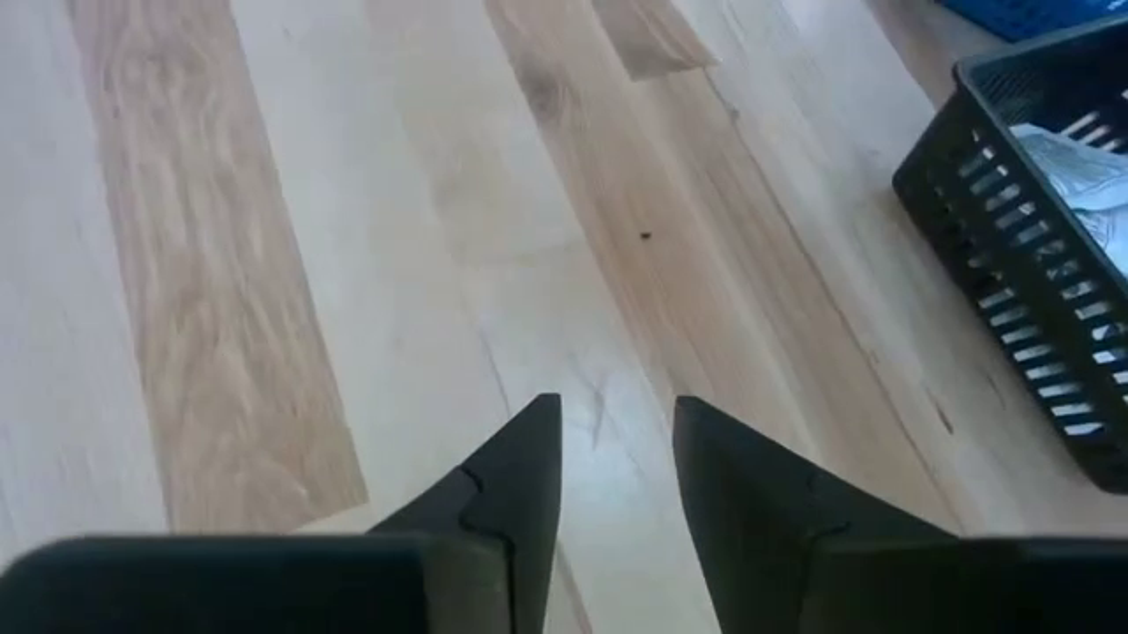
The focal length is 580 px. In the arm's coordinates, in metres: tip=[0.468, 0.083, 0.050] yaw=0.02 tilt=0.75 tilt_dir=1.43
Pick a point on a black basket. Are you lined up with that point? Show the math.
Black basket: at (1028, 265)
Going straight down, the gripper lands at: (572, 460)
Error right in the picture ≈ 0.138 m
Error up in the picture ≈ 0.058 m
Picture right, in the arm's axes = (cos(yaw), sin(yaw)) = (cos(0.02), sin(0.02)) = (1.000, 0.020)
Picture up, in the arm's axes = (-sin(yaw), cos(yaw)) = (-0.020, 1.000)
Move = error right × picture right + error up × picture up = 0.138 × (1.000, 0.020) + 0.058 × (-0.020, 1.000) = (0.137, 0.061) m
New position = tip + move = (0.468, 0.083) + (0.137, 0.061) = (0.605, 0.144) m
Distance to move = √(0.137² + 0.061²) = 0.150 m
Lined up (within 0.02 m)? 0.150 ≥ 0.02, so no
